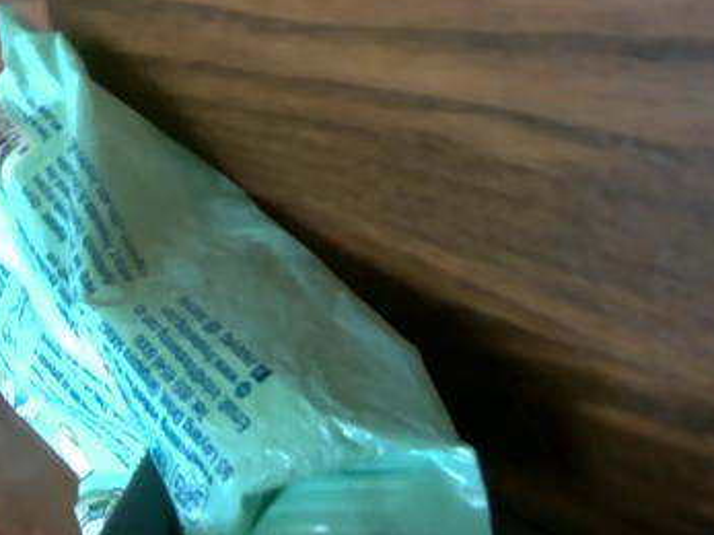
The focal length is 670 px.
Looking at this photo, what's the depth of pixel (x=276, y=167) (millimetres)?
94 millimetres.
So how far away from us is pixel (x=132, y=501) in this picture (millimetres)?
70 millimetres.
Report the depth value at pixel (x=83, y=359). (in millimetres)
92 millimetres.
From pixel (x=443, y=474), how far is pixel (x=132, y=501) (millimetres)?
32 millimetres.
How distant is pixel (x=83, y=359) from pixel (x=686, y=256) (millimetres)?
75 millimetres.
For the log: distance between pixel (x=233, y=505) and pixel (x=667, y=517) (millimetres)?
41 millimetres.
Depth estimate for pixel (x=443, y=474), please. (in millimetres)
69 millimetres.
